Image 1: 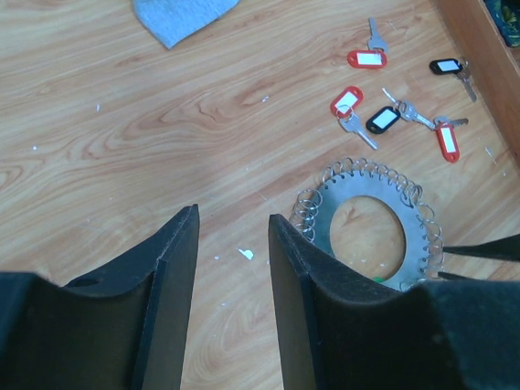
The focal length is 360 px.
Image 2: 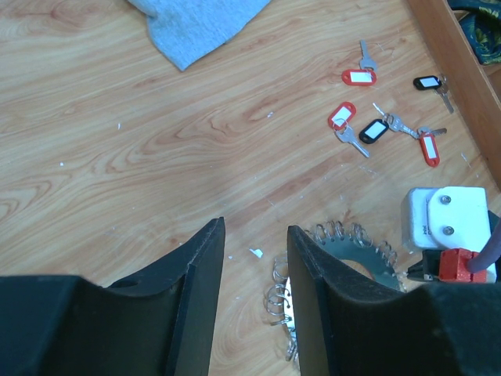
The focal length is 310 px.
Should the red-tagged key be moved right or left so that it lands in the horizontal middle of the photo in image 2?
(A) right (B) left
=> B
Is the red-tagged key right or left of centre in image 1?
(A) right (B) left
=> A
